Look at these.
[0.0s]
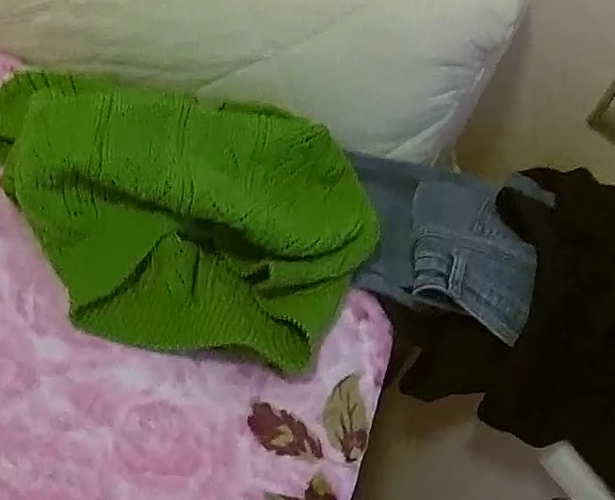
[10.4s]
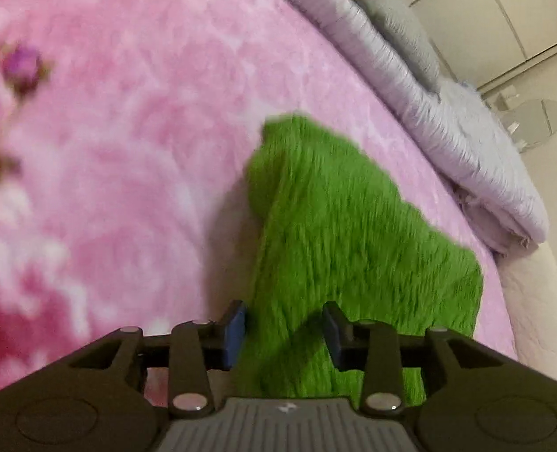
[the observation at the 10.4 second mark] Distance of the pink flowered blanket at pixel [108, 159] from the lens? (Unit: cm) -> 16.9 centimetres.
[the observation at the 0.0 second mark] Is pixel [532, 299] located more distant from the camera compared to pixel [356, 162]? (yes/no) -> No.
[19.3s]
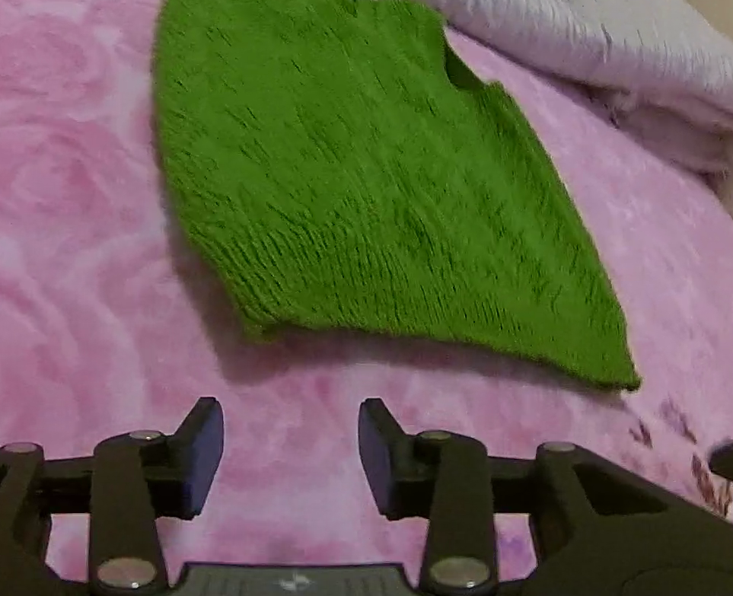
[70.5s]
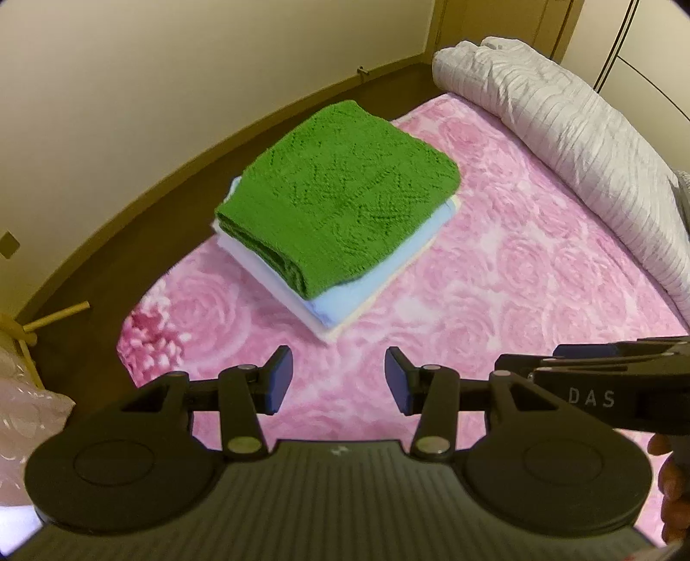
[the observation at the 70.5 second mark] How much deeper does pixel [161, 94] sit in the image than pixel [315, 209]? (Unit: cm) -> 51.0 centimetres.
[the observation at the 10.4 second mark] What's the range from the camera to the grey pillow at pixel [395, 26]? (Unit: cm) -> 64.9 centimetres.
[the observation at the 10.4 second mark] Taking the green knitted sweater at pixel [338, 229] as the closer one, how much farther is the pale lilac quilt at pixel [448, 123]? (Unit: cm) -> 64.6 centimetres.
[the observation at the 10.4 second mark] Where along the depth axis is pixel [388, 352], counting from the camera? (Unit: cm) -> 8.2 centimetres.
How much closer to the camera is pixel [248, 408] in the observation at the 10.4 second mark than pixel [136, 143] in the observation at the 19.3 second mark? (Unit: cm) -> 22.8 centimetres.
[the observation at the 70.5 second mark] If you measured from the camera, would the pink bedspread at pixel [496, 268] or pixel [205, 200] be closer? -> The pink bedspread at pixel [496, 268].
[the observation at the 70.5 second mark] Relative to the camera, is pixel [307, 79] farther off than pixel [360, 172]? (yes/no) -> Yes.
